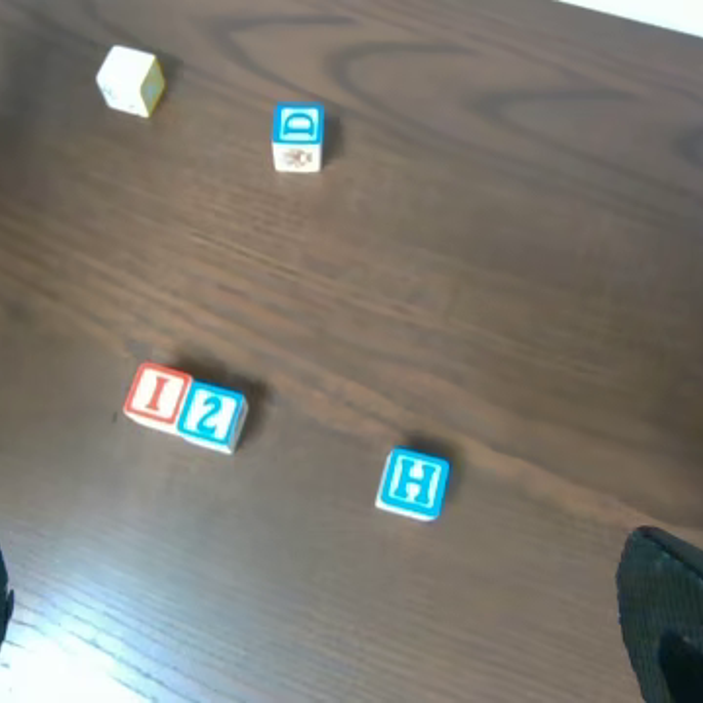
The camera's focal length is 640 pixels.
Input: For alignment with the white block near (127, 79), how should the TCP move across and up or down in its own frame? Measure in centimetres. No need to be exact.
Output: left by 11 centimetres, up by 6 centimetres
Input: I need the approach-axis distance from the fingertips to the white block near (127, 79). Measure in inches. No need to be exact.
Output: approximately 14 inches
